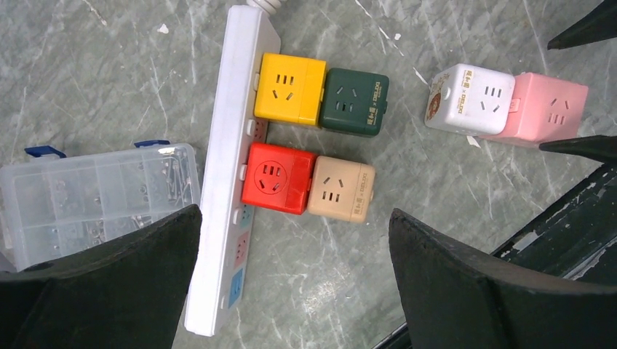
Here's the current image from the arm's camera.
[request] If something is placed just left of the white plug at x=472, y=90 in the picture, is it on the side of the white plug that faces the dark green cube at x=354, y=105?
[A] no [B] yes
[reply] [B] yes
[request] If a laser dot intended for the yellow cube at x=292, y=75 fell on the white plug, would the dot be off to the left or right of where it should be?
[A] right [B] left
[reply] [A] right
